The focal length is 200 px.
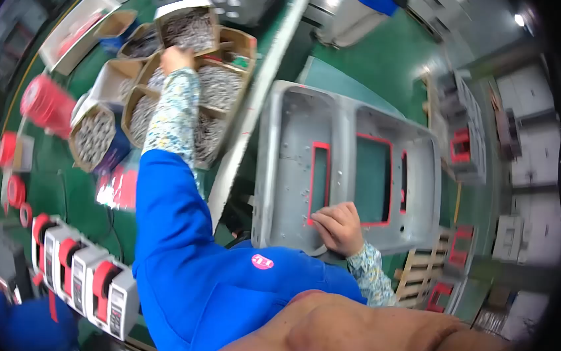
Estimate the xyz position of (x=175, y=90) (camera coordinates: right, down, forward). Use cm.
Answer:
(-18.7, -15.5, 31.1)

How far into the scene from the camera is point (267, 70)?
58.7cm

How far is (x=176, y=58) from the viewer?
1.107 feet

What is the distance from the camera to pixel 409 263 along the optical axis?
154.3 centimetres

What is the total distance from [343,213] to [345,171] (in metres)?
0.12

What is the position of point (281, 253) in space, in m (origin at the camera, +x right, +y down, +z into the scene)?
(0.003, 0.124, 0.308)

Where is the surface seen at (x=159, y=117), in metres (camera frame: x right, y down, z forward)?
(-0.193, -0.093, 0.277)

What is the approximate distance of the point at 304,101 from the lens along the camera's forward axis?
0.49m

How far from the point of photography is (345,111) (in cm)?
44.1

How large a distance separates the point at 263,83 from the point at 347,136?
1.028 ft

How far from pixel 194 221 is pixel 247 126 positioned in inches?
14.85

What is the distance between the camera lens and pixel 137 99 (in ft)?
1.35

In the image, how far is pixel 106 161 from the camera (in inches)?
15.23

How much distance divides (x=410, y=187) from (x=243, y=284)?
69.5cm

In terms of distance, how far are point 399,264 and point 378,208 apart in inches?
58.28

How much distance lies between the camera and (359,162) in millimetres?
676

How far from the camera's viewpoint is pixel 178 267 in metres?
0.16
